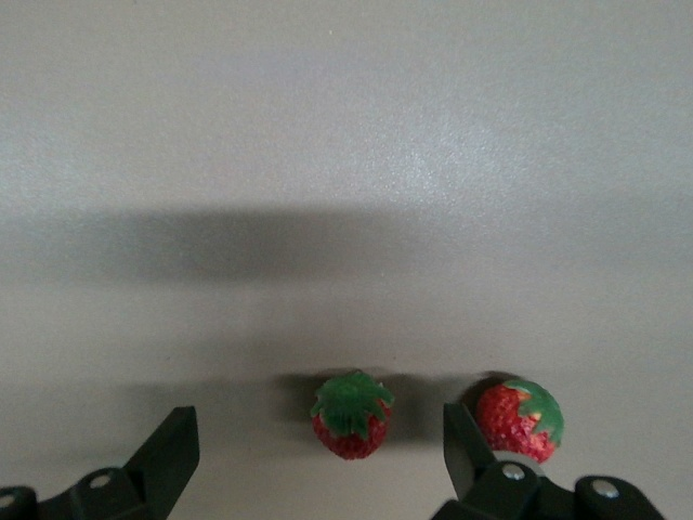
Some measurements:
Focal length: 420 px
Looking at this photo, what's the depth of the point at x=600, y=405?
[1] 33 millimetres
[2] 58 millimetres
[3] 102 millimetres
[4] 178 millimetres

[4]

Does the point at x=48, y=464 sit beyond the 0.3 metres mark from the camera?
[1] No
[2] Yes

[1]

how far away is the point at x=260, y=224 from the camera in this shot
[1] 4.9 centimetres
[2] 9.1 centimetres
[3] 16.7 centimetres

[3]

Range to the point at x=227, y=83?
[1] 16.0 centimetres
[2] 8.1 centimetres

[1]

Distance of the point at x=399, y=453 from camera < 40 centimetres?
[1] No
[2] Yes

[2]

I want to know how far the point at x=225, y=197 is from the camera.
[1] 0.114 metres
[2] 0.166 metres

[2]

